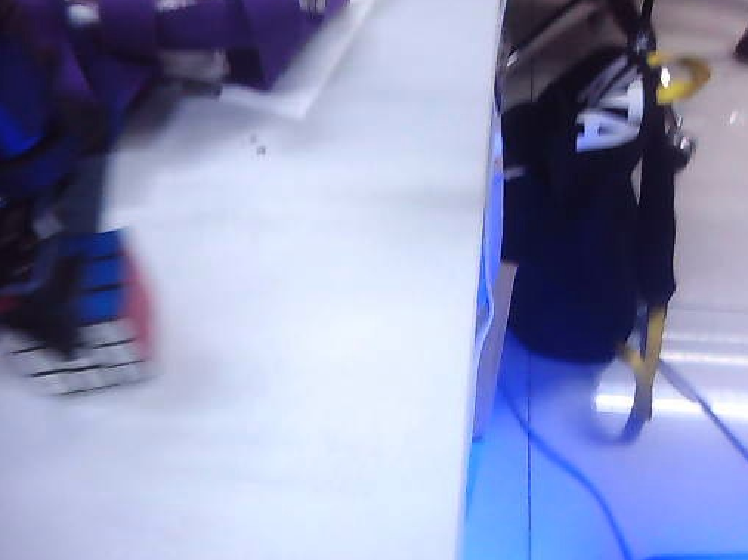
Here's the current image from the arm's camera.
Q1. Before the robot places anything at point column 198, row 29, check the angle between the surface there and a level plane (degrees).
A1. 73 degrees

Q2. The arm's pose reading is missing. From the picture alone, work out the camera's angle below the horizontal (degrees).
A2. 56 degrees

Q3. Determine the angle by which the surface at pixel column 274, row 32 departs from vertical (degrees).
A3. 3 degrees

